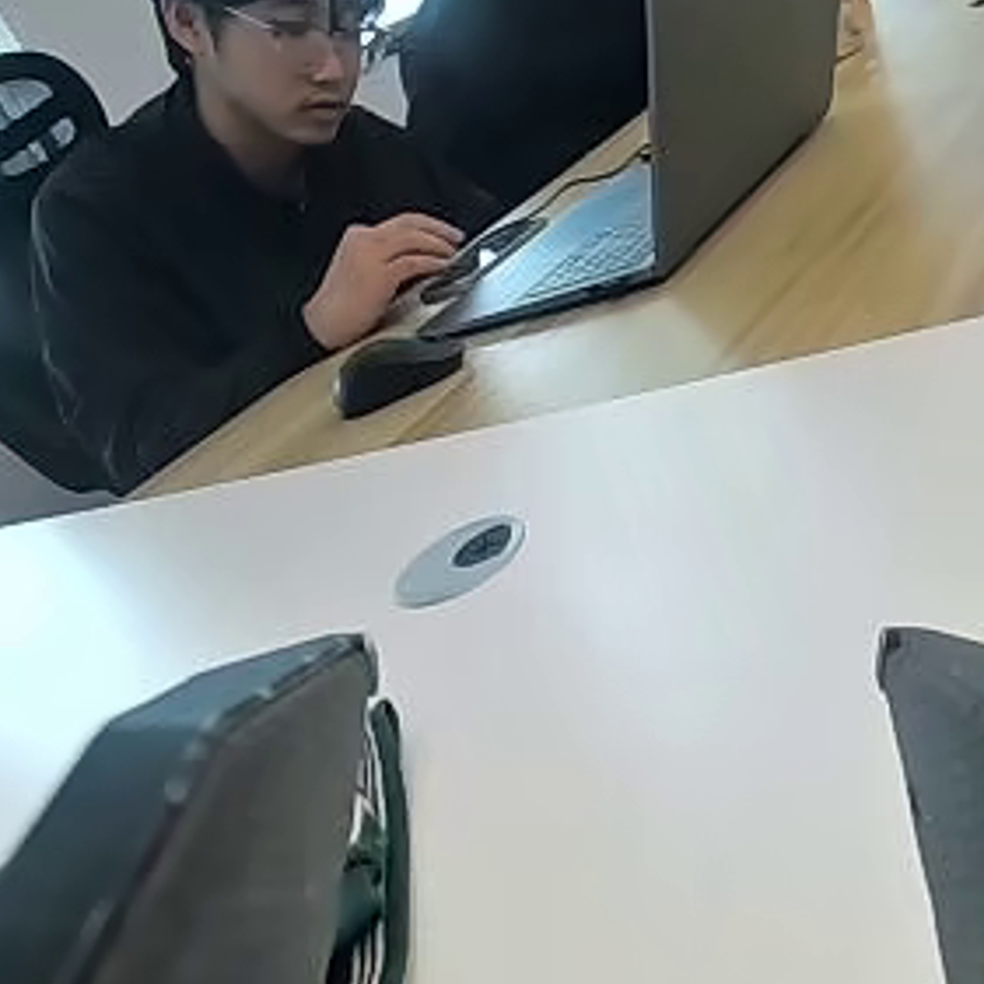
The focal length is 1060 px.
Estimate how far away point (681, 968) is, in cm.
22.0
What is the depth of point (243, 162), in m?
1.085
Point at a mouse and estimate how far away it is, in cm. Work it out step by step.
Location: (386, 372)
Endpoints: (337, 393), (451, 340)
Size in the image = √((451 - 337)² + (393 - 340)²) = 126 px
Real size ≈ 8.8 cm
Distance = focal length × real size / size in the image = 1060 × 8.8 / 126 = 74.0 cm
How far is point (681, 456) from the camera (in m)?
0.427
